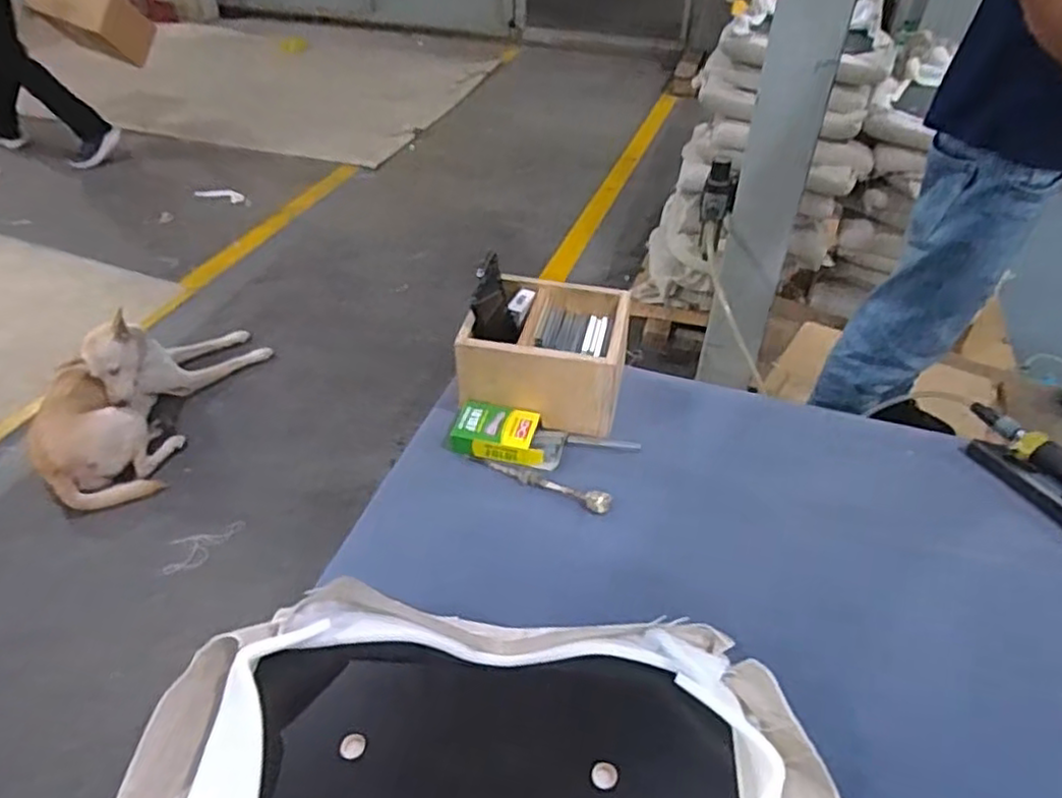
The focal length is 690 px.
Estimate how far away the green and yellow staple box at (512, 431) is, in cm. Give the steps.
Edges: (451, 425), (563, 446)
Physical size ≈ 15.7 cm
Size in pixels = sqrt((563 - 451)^2 + (446 - 425)^2) = 114 px
Depth = focal length * physical size / size in pixels = 690 * 15.7 / 114 = 95.0 cm
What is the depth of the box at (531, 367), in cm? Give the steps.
Edges: (454, 340), (624, 367)
Physical size ≈ 25.3 cm
Size in pixels = sqrt((624 - 454)^2 + (367 - 340)^2) = 172 px
Depth = focal length * physical size / size in pixels = 690 * 25.3 / 172 = 101.5 cm
